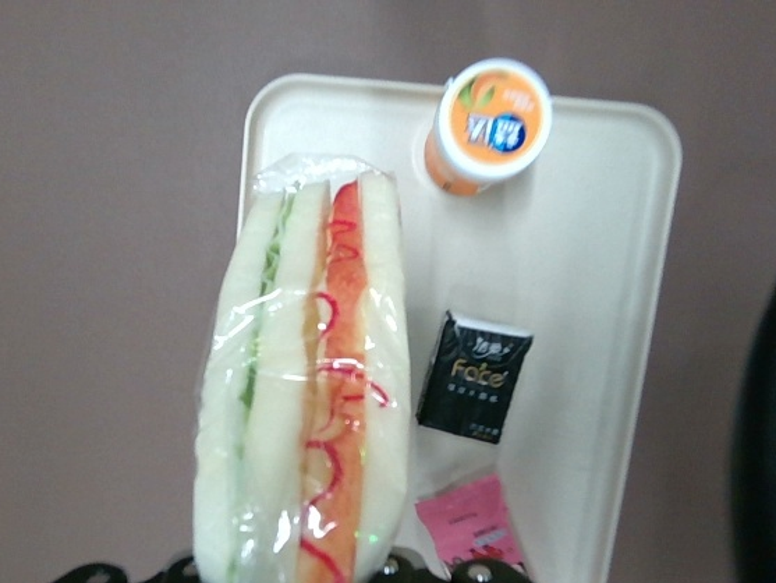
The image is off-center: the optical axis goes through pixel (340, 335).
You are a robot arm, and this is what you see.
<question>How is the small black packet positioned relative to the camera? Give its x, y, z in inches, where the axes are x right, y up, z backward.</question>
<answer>[3.2, -0.5, -12.6]</answer>
